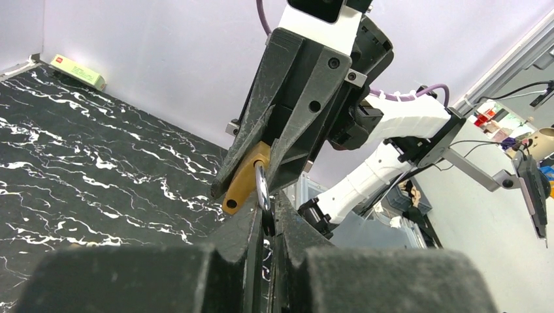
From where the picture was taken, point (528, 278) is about 192.1 cm away.
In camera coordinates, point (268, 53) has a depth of 19.4 cm.
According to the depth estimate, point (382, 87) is 73.6 cm from the camera.
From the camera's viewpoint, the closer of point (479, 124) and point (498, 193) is point (498, 193).
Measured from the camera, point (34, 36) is 70.2 cm away.
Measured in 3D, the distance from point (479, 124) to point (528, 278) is 146.7 cm.
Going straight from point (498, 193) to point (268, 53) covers 284.8 cm.
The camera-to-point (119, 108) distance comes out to 74.4 cm.
